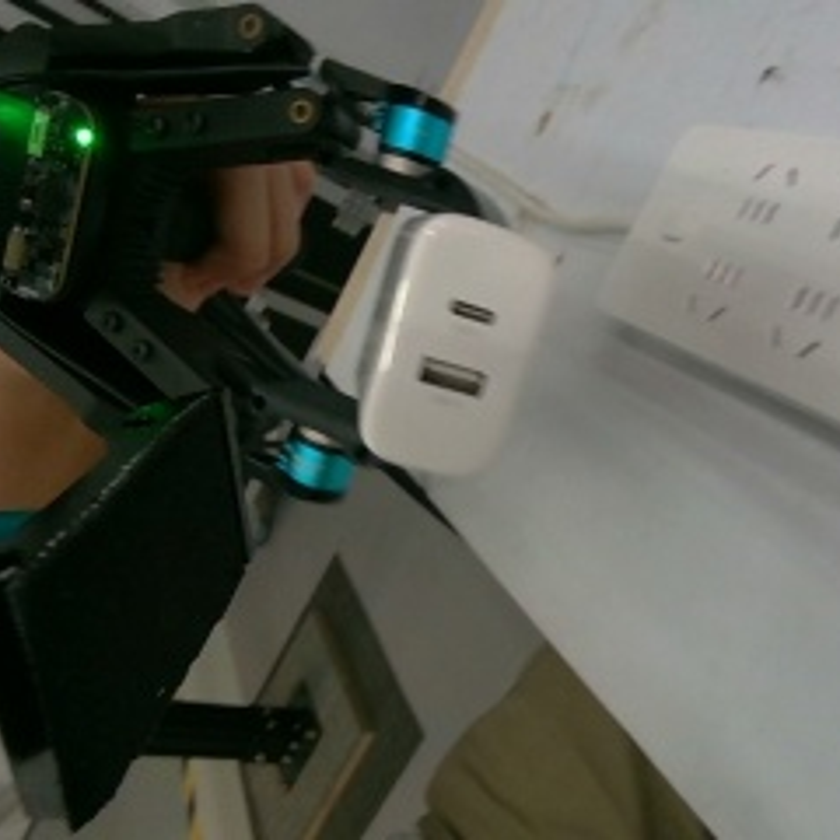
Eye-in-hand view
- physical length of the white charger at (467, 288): 4.6 cm
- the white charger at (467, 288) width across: 2.9 cm
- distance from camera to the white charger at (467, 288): 13.6 cm
